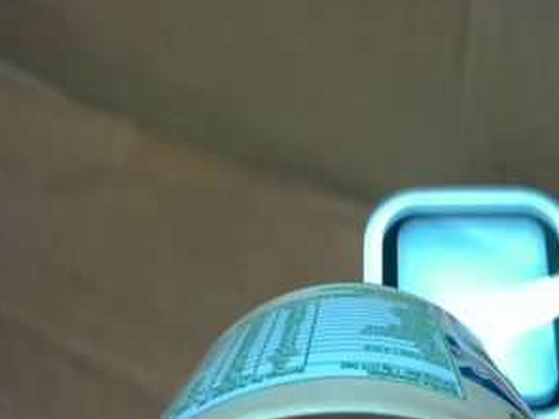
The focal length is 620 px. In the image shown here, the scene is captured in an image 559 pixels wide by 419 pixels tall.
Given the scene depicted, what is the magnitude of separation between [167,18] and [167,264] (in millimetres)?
148

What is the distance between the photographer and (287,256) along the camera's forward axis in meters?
0.361

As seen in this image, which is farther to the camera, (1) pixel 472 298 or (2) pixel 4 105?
(2) pixel 4 105

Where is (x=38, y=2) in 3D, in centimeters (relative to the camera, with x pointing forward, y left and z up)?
(47.0, 16.8, 14.6)

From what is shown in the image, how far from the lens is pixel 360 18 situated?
0.970 ft

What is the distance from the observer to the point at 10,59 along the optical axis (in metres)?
0.563

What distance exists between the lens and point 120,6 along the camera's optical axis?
0.410 metres

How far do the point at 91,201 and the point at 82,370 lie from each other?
12.7 cm

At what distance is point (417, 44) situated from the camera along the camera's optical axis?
285 millimetres

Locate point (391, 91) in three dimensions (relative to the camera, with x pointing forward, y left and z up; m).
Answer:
(0.314, -0.058, 0.060)

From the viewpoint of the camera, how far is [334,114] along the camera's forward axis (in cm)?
35.1

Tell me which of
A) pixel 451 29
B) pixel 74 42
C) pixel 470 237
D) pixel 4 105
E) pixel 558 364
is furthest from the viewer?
pixel 4 105

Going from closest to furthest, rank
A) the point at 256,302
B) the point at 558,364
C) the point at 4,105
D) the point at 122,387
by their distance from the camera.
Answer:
1. the point at 558,364
2. the point at 122,387
3. the point at 256,302
4. the point at 4,105

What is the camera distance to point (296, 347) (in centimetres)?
8.7

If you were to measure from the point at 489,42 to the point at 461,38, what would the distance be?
0.014 m

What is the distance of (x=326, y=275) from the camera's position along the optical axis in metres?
0.346

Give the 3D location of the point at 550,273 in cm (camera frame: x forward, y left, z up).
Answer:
(22.4, -10.4, -2.5)

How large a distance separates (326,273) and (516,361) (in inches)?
5.75

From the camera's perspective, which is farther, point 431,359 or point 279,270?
point 279,270

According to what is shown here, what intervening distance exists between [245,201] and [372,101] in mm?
113

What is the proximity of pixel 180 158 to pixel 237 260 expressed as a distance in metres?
0.106

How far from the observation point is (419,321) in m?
0.097

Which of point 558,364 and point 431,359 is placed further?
point 558,364
